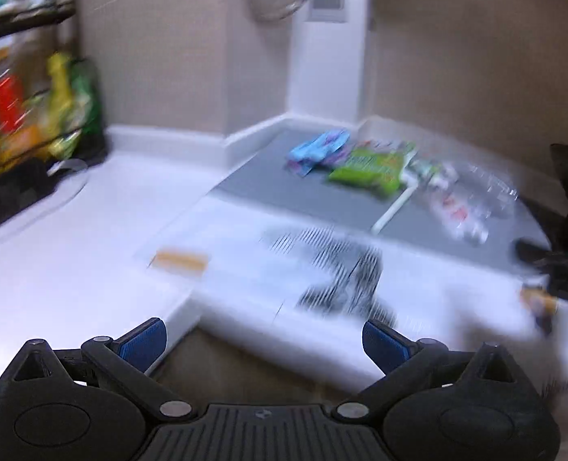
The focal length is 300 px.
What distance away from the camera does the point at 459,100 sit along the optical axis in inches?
20.62

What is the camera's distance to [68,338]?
0.875 ft

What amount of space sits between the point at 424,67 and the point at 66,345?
2.576ft

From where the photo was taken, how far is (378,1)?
1.556 ft

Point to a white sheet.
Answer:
(314, 270)

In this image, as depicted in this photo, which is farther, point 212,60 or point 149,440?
point 212,60

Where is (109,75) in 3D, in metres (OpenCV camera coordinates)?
(-0.357, -0.330, 0.481)

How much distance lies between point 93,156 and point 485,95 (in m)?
0.868

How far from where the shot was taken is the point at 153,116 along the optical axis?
497mm

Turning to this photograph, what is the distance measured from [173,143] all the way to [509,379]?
0.569 metres

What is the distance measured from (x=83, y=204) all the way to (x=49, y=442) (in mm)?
607

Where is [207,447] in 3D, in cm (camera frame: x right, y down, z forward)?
(-1.4, 4.0, 4.3)

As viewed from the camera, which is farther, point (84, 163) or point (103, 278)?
point (84, 163)

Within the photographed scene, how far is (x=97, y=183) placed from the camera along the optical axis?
0.583 metres

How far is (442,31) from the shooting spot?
45.5cm

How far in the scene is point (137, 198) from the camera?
0.528 m

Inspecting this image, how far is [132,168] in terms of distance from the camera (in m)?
0.600

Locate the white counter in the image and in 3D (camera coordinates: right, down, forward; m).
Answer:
[50,270], at (-0.362, 0.058, 0.356)

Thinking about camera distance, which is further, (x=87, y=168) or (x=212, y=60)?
(x=87, y=168)
